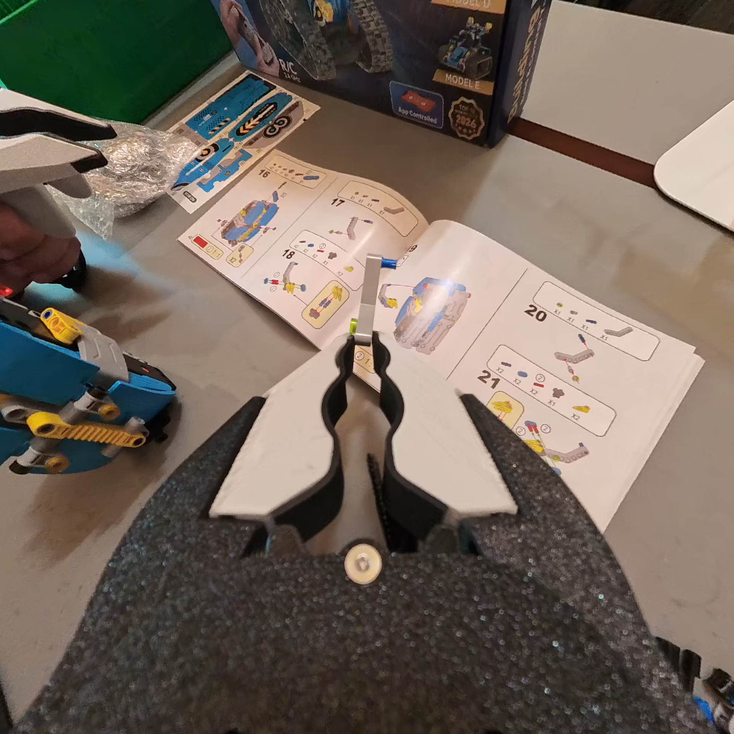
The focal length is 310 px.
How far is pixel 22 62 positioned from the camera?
26.4 centimetres

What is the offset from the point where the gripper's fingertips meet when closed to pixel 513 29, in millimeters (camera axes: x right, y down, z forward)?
(88, -184, 30)

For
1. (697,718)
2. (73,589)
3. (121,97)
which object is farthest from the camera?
(121,97)

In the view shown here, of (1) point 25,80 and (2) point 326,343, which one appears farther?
(1) point 25,80

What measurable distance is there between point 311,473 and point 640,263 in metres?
0.246

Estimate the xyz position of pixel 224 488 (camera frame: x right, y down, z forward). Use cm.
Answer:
(-3.1, 2.7, 6.8)

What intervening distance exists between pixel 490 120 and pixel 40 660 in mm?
454

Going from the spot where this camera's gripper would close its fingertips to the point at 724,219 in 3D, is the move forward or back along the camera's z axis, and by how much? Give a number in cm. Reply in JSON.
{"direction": "forward", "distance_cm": 4.3}

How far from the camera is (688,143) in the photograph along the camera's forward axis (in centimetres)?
21.9

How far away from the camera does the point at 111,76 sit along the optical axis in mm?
311

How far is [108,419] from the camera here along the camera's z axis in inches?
6.06

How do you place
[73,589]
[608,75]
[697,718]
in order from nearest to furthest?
[697,718]
[73,589]
[608,75]

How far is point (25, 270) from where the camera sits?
23.1 cm

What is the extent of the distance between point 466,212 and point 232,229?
0.638ft

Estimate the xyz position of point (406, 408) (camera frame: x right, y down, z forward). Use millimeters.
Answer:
(12, 12, 90)

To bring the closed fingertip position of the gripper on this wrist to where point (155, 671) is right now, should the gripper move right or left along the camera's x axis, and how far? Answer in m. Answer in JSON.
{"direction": "left", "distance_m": 0.027}

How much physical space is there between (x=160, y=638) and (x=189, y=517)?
21mm

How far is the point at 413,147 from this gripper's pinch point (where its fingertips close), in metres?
0.215

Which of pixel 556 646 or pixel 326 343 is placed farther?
pixel 326 343

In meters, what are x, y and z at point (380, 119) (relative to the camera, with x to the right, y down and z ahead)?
(0.013, -0.231, 0.287)

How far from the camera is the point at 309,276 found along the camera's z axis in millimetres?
216

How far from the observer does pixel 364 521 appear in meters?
0.173

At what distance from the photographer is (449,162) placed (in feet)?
0.840

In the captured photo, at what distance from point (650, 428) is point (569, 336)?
63 mm

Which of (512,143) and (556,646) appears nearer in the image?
(556,646)

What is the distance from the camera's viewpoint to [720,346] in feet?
0.570

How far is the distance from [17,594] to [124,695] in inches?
10.15
